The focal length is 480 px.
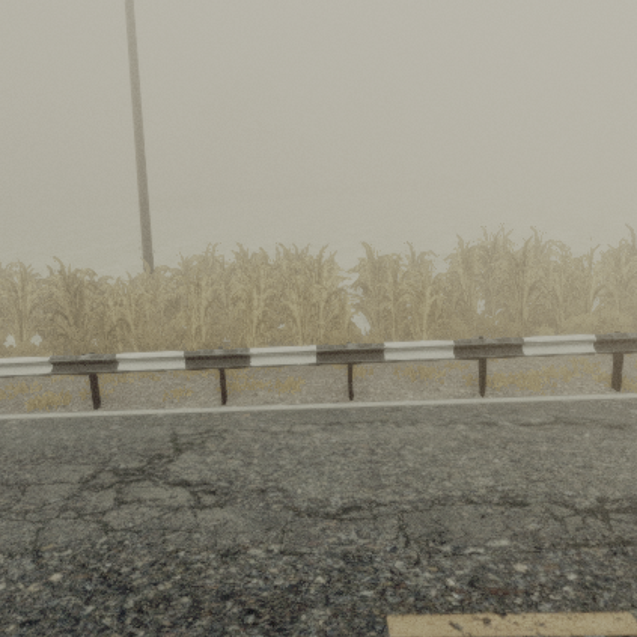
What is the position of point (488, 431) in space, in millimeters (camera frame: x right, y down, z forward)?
(2128, 1376, 6438)

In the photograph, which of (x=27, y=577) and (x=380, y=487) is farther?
(x=380, y=487)

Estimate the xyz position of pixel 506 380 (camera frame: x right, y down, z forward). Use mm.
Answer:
(3026, 941, 8167)

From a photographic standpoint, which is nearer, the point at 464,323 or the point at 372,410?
the point at 372,410

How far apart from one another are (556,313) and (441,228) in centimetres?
2162

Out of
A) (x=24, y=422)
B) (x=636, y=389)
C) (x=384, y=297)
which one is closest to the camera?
(x=24, y=422)

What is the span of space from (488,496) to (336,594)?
194 cm

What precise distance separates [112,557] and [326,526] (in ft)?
6.37

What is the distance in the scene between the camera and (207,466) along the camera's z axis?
5849 millimetres

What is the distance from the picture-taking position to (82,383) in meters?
8.78

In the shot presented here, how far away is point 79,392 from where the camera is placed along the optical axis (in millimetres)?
8276

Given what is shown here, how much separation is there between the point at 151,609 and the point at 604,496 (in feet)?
14.1

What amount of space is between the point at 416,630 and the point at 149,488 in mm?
3049

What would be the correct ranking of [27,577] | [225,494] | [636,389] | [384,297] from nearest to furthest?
1. [27,577]
2. [225,494]
3. [636,389]
4. [384,297]

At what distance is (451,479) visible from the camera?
5.48 m

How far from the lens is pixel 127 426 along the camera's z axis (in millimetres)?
6863

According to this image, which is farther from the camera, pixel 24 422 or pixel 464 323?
pixel 464 323
